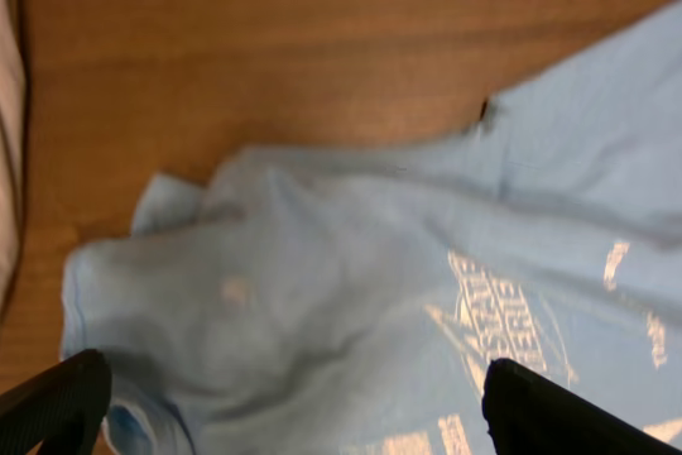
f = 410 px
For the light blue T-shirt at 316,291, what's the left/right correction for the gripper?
0.4 inches right.
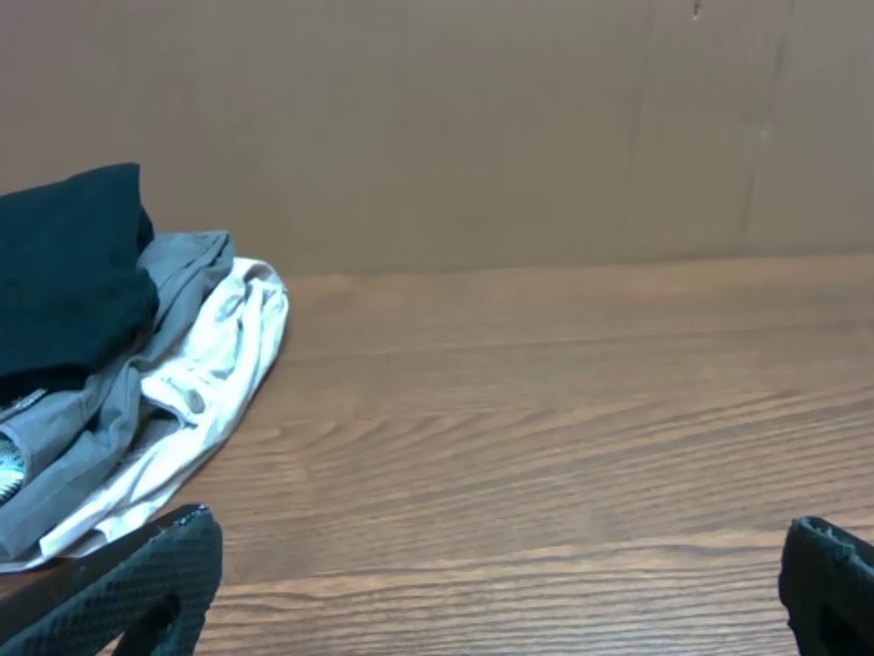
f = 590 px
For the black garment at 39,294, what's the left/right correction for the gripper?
10.2 inches left.
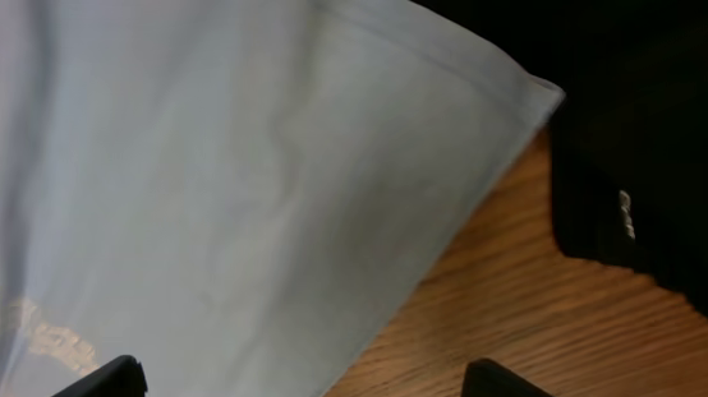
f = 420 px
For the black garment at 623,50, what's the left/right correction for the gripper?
4.2 inches right.
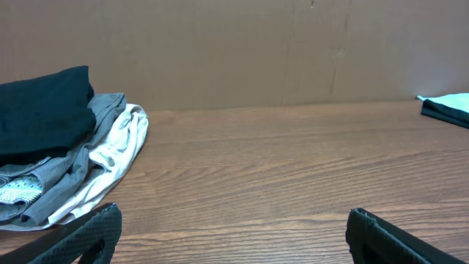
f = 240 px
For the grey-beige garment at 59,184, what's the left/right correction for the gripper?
8.7 inches left.
